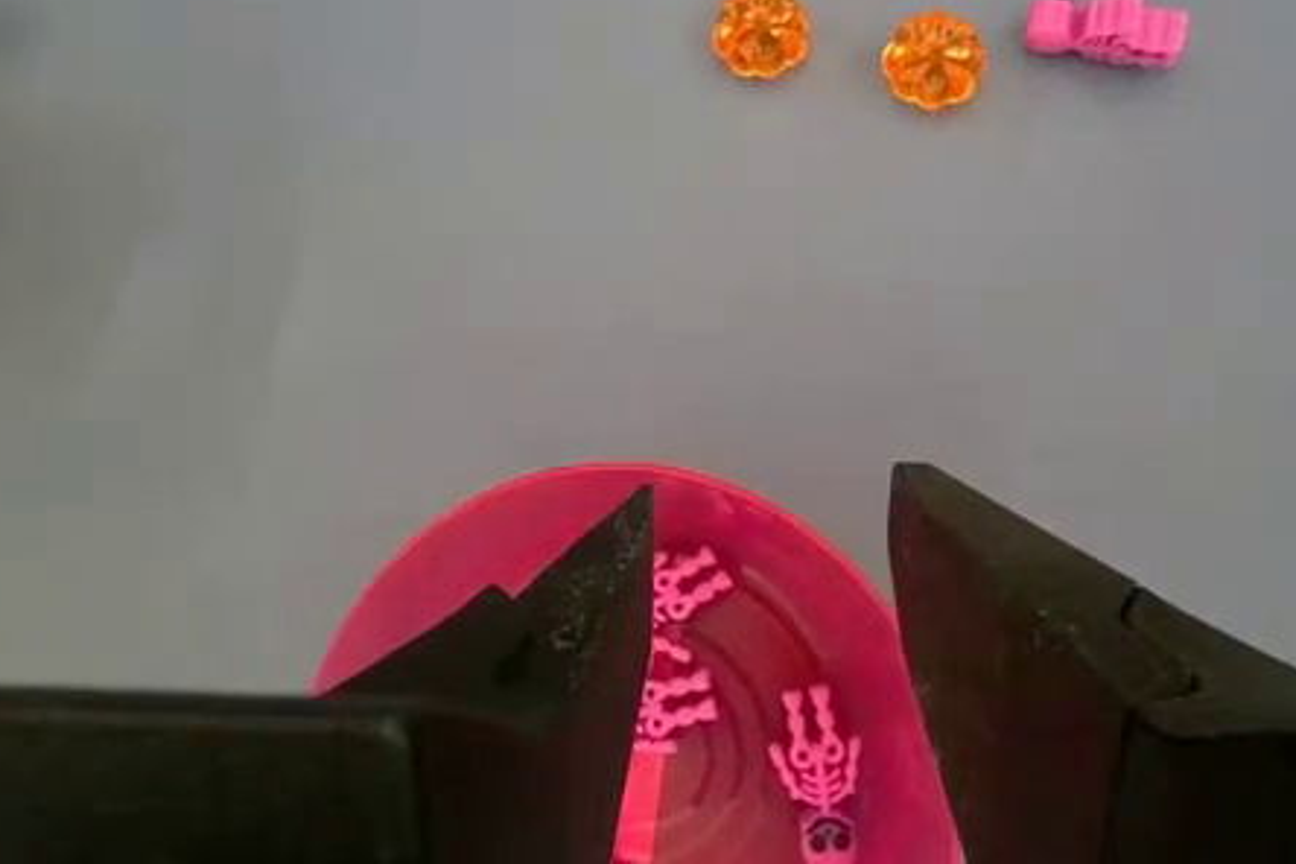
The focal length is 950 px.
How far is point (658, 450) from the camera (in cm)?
22.1
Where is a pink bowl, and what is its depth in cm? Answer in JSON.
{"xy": [792, 631], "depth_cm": 20.3}
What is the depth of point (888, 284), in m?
0.223
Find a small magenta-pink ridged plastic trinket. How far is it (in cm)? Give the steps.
Pixel: (1116, 30)
Endpoints: (1026, 30), (1186, 30)
Size in pixels = 1186 - 1026 = 160 px
True size ≈ 3.5 cm
Depth = focal length × true size / size in pixels = 950 × 3.5 / 160 = 20.8 cm
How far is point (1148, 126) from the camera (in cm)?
22.4
